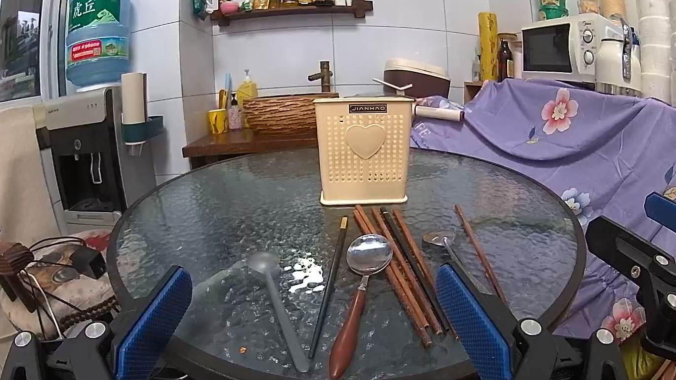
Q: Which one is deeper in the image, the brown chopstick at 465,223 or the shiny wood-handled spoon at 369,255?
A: the brown chopstick
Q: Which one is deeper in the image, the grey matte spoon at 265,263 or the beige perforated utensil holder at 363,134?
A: the beige perforated utensil holder
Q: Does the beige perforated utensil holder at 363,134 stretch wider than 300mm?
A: no
